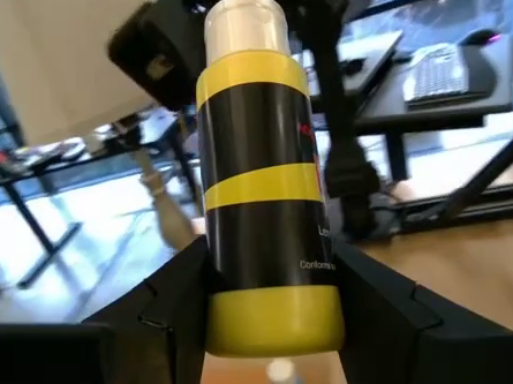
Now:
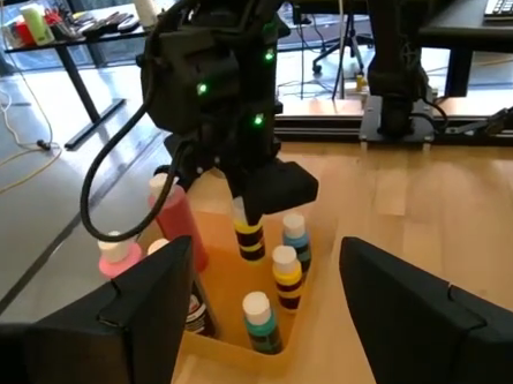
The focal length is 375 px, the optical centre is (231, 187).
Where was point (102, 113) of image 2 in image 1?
[56, 242]
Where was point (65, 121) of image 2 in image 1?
[15, 258]
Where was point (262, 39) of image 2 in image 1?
moved
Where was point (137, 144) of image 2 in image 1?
[98, 267]
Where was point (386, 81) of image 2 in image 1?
[345, 183]
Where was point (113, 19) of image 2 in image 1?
[58, 150]
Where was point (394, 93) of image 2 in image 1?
[351, 192]
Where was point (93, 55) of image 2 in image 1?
[42, 184]
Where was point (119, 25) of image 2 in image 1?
[64, 155]
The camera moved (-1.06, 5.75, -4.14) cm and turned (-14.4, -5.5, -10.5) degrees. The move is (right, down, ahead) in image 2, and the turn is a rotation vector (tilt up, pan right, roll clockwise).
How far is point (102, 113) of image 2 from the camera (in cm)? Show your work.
Same point in image 1: (56, 242)
Lens distortion: small
With the camera's turn undone = (56, 242) rotated by (14.4, 5.5, 10.5) degrees = (99, 119)
Parallax in y = 119 - 113 = 6 px, too small to triangulate
Depth: about 322.3 cm
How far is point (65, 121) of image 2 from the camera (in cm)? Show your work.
Same point in image 1: (15, 258)
Lens distortion: small
With the camera's turn undone = (15, 258) rotated by (14.4, 5.5, 10.5) degrees = (61, 127)
Parallax in y = 127 - 121 = 6 px, too small to triangulate
Depth: about 329.5 cm
